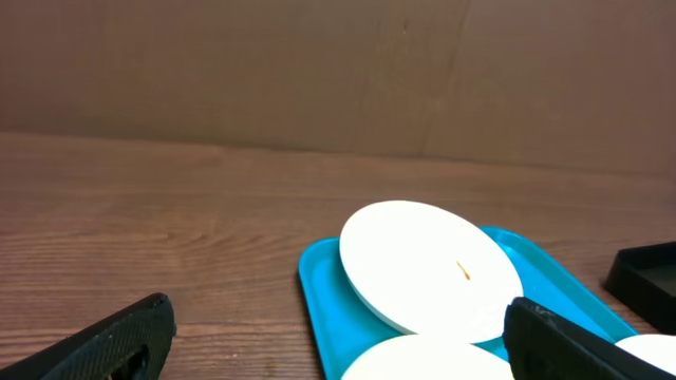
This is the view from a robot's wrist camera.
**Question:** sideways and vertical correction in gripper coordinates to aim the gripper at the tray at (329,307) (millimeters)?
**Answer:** left: 9, down: 161

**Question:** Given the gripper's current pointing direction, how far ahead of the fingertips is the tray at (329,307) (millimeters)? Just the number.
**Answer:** 164

